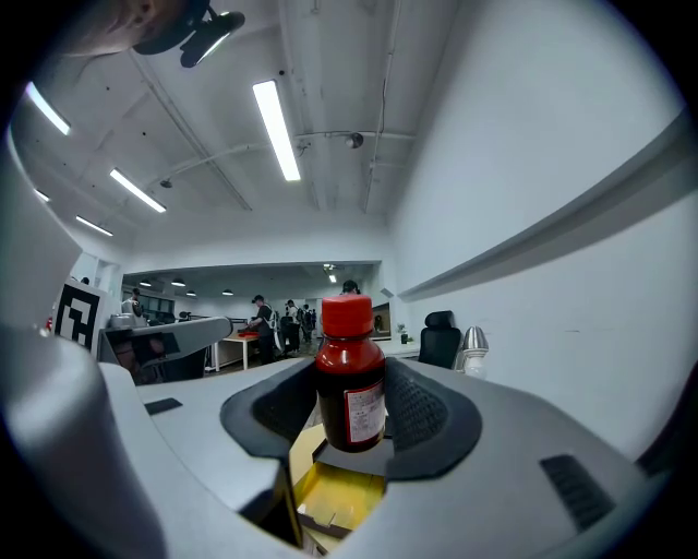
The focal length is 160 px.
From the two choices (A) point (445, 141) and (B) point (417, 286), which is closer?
(A) point (445, 141)

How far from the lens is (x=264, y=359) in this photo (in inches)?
132.75

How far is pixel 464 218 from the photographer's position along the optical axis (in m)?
1.008

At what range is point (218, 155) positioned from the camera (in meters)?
1.462

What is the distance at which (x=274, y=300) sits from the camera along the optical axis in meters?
5.683

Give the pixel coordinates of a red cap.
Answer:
[347, 317]

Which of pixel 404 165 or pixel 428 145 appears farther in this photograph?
pixel 404 165

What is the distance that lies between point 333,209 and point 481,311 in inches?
121.06

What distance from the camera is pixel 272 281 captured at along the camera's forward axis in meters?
5.784

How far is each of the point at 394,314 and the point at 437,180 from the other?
2.139 metres

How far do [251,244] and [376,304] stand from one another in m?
3.665

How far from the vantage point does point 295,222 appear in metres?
3.170

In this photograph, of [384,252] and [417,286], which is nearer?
[417,286]

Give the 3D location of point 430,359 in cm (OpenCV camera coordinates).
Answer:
(79.4, 80.9, 144.5)

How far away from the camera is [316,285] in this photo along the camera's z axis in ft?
18.865

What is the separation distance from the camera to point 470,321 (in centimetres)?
115.8

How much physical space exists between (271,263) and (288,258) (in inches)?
14.79

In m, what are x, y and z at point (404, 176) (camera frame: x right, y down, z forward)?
(0.755, -1.428, 2.035)
